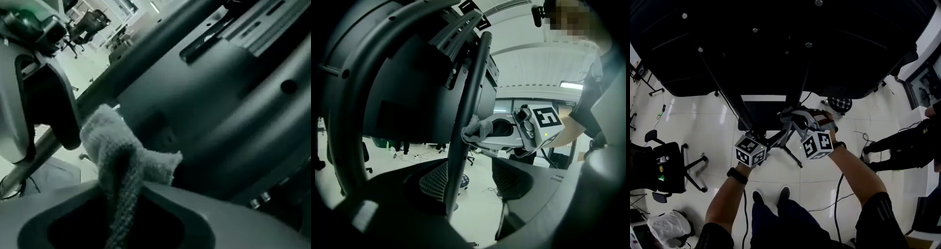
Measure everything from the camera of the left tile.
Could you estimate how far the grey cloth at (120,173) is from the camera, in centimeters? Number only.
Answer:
9.3
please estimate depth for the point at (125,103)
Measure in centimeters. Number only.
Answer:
35.7
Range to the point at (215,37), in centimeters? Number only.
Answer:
28.8
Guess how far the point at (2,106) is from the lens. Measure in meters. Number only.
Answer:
0.067
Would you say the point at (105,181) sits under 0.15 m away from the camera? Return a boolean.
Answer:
True
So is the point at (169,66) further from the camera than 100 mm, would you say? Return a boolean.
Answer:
True
